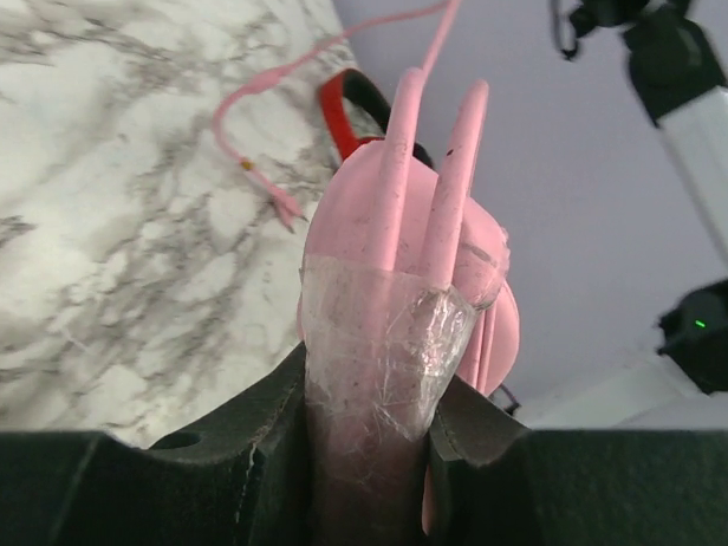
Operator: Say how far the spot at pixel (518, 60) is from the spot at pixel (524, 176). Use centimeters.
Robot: 16.4 centimeters
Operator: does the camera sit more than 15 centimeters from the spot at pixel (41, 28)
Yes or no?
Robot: yes
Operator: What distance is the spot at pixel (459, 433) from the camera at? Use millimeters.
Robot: 77 millimeters
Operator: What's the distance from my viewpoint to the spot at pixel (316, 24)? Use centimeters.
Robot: 69.3 centimeters
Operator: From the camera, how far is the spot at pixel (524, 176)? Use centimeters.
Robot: 76.2 centimeters
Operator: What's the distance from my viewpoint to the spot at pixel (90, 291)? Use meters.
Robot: 0.351 meters
